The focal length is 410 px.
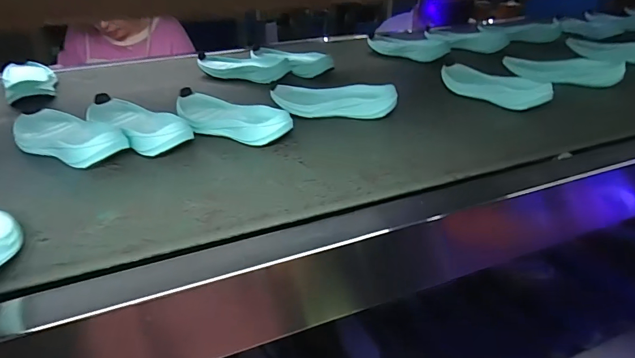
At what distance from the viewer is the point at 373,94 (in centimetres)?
63.1

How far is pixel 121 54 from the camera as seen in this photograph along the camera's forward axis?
4.531 ft

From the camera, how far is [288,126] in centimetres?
55.7

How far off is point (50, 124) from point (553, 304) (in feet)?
3.157

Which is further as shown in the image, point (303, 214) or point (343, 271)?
point (343, 271)

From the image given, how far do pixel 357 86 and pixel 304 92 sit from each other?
0.085 m

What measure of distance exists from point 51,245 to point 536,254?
87.8 cm

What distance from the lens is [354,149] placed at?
0.537 m

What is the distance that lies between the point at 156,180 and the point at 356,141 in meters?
0.258

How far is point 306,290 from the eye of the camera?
0.799 metres

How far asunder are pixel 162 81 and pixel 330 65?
32.7cm

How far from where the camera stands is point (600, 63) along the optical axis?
73.7 centimetres

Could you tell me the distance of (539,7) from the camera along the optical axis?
5.828 ft

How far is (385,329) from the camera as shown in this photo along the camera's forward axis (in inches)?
30.80

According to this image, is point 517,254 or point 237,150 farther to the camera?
point 517,254

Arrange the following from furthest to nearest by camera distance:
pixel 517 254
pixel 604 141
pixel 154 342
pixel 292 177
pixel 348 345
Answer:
pixel 517 254, pixel 348 345, pixel 154 342, pixel 604 141, pixel 292 177

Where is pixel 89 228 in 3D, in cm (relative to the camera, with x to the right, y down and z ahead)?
(-22.3, 4.8, 40.3)

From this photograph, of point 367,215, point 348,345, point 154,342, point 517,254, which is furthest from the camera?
point 517,254

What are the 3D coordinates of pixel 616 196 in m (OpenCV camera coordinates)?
(0.614, 0.037, 0.846)

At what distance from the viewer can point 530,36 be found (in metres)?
1.007

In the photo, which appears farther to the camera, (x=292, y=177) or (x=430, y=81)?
(x=430, y=81)

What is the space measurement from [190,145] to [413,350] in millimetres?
549

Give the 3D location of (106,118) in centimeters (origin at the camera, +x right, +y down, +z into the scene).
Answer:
(-31.0, -8.8, 60.4)
